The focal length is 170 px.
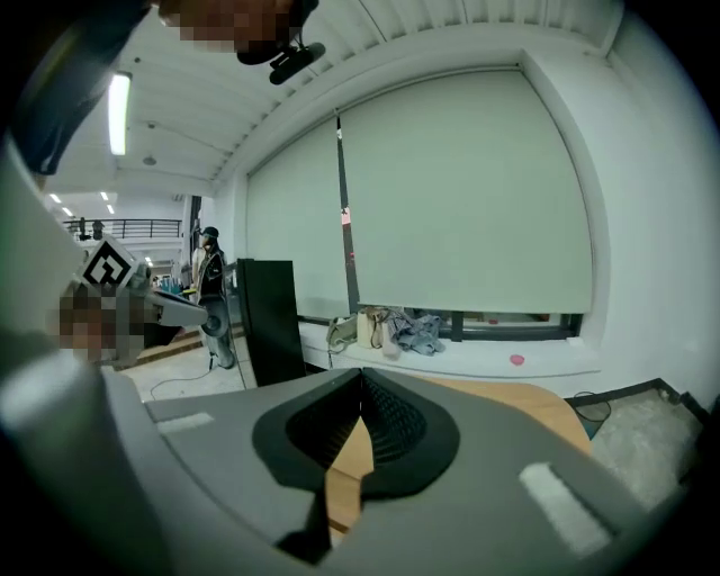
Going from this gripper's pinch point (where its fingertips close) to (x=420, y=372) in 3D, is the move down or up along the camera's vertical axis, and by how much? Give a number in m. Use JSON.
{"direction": "down", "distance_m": 0.473}

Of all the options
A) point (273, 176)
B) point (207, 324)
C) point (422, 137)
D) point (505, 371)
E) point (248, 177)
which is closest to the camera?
point (505, 371)

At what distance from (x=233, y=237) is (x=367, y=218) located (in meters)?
1.928

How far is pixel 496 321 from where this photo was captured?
114.6 centimetres

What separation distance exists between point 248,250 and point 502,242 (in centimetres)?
277.2

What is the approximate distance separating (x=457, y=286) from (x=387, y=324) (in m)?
0.508

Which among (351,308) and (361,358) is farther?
(351,308)

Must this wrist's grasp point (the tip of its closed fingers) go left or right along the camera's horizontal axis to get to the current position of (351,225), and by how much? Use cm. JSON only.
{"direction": "left", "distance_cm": 9.1}

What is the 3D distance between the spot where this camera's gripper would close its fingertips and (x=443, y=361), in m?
0.978

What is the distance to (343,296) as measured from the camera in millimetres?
1414

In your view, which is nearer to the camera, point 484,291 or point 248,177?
point 484,291

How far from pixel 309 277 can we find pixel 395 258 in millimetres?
836

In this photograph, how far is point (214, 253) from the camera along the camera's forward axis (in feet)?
4.602

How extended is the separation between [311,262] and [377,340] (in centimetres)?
93.2

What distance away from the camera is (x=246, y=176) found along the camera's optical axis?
6.494ft

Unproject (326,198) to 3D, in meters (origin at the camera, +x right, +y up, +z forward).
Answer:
(-0.324, 0.763, 1.382)

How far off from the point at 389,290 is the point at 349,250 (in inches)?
18.92

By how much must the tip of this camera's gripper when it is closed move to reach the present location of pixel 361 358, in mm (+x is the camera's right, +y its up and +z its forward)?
(-6, -454, 1010)

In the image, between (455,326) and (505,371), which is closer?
(505,371)

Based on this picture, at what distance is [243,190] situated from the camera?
1.978 m

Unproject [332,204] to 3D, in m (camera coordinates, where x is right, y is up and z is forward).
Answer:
(-0.267, 0.695, 1.361)

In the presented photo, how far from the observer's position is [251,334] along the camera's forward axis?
0.869 meters

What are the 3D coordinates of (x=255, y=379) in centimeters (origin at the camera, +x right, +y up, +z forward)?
(-67.2, -59.2, 87.5)

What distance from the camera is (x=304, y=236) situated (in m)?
1.546

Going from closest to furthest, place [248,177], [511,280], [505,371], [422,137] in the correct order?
[505,371]
[511,280]
[422,137]
[248,177]

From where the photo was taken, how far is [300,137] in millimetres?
1460

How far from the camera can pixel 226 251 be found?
2073 millimetres
